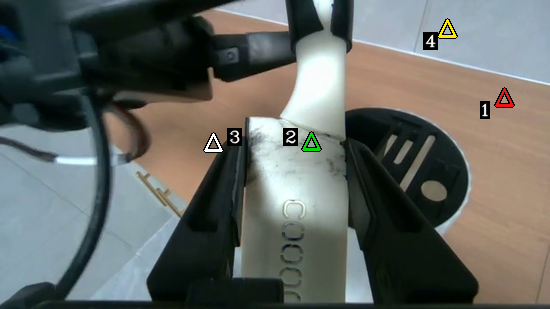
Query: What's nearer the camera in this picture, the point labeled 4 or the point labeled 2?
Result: the point labeled 2
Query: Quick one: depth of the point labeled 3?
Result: 59.8cm
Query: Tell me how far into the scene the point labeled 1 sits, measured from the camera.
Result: 56.0cm
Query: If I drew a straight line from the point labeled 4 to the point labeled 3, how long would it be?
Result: 56.7cm
